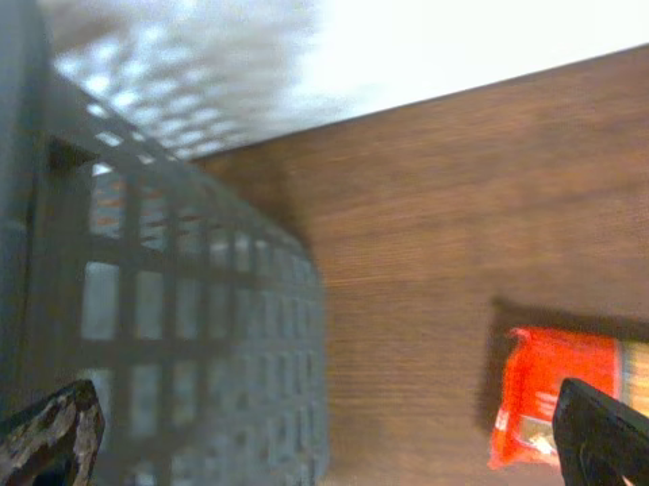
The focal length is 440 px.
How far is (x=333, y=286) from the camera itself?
370 mm

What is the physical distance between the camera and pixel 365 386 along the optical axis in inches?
13.49

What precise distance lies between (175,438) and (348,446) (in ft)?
0.646

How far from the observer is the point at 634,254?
0.922 ft

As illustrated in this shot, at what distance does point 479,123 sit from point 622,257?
14.0 cm

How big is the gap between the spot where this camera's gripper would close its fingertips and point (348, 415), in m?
0.270

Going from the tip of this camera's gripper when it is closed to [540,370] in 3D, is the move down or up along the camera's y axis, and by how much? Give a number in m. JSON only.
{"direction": "down", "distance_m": 0.044}

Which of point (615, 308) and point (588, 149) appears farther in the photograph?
point (588, 149)

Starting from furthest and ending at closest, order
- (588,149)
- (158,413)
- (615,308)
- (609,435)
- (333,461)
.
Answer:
(333,461), (588,149), (615,308), (158,413), (609,435)

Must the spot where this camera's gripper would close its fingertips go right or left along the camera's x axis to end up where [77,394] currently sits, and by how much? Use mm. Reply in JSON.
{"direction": "left", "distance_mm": 49}

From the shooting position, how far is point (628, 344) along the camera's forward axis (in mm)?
256

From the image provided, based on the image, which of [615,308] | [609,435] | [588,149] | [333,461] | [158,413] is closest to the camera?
[609,435]

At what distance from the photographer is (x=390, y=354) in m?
0.339

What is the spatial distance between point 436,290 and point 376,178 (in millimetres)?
107

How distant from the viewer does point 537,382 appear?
26.6 cm

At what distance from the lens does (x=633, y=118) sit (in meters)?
0.295

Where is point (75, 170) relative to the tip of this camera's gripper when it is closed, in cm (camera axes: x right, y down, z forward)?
(-8.5, -5.9, 5.2)

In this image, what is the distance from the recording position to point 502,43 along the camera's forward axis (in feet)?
0.979

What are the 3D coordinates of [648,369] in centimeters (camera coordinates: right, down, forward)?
(18.3, 7.2, 24.3)

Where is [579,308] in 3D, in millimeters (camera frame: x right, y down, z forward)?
(171, 44, 289)

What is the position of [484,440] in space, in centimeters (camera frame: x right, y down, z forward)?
(11.1, 13.7, 29.9)

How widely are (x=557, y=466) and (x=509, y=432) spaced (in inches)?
8.28

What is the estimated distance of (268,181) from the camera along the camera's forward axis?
420mm

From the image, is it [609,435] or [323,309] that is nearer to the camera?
[609,435]

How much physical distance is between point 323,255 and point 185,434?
0.705ft

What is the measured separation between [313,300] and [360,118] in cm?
16.8

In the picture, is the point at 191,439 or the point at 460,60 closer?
the point at 191,439
